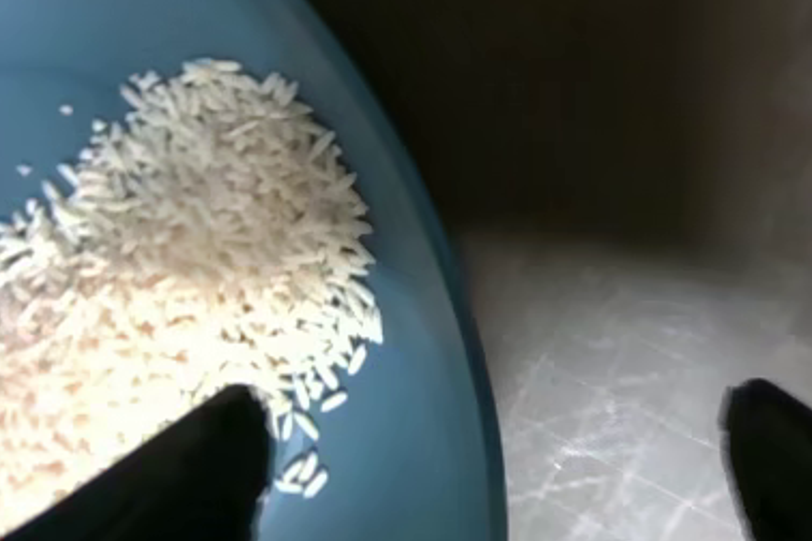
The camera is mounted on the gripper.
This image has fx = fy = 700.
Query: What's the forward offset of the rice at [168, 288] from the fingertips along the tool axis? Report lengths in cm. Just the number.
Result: 3.8
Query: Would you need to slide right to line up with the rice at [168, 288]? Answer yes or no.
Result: No.
